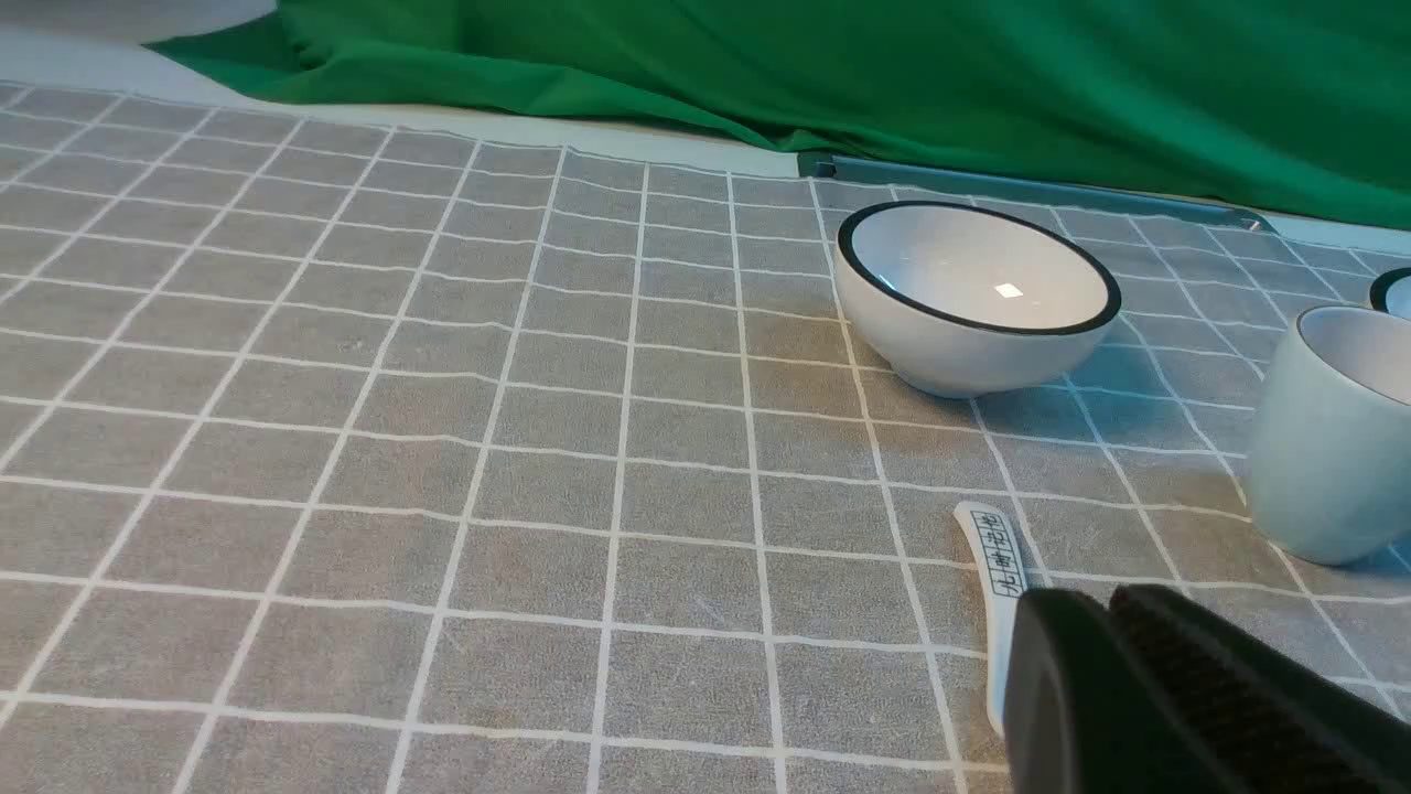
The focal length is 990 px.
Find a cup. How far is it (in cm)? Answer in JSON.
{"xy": [1334, 442], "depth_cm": 33.0}
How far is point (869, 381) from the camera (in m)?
0.42
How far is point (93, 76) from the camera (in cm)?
58.4
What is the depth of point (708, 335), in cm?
43.6
